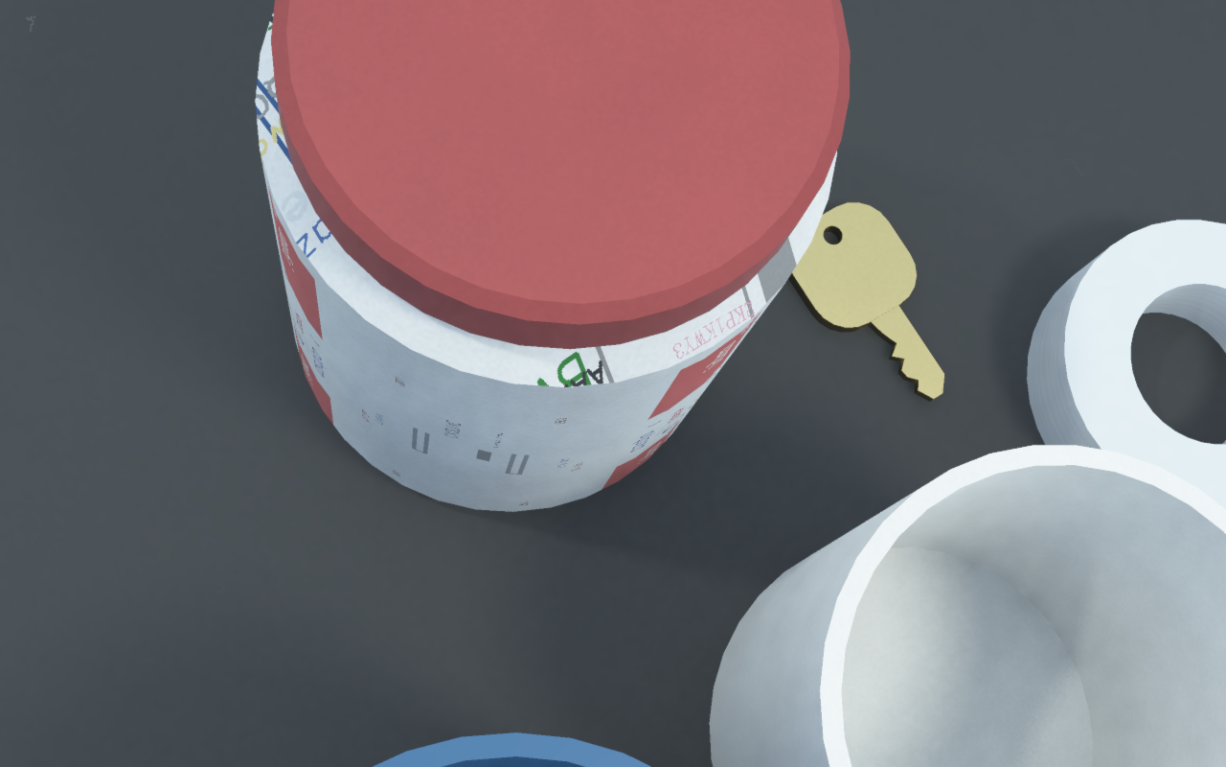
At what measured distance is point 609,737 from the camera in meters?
0.30

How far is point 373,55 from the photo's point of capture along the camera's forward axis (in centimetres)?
20.2

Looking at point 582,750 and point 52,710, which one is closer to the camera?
point 582,750

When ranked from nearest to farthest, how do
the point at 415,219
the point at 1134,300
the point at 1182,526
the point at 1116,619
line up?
the point at 415,219 → the point at 1182,526 → the point at 1116,619 → the point at 1134,300

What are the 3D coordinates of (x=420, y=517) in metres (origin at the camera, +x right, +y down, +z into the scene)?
(-0.036, 0.025, 0.307)

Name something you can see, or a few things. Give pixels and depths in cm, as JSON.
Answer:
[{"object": "jar", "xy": [537, 219], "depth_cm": 20.0}]

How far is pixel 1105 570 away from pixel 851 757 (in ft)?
0.19

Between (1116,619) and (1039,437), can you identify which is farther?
(1039,437)

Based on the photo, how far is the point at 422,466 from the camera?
279mm

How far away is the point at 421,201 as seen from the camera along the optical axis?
198 mm

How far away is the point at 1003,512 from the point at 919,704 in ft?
0.16

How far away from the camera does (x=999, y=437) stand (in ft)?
1.07

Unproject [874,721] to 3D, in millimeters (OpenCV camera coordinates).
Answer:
(49, 63, 304)

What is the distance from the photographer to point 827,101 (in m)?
0.21

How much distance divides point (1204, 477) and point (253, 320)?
182 millimetres

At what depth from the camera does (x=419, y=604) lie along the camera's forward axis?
303 mm

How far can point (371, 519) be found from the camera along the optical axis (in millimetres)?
305

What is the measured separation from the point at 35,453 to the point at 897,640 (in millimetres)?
163
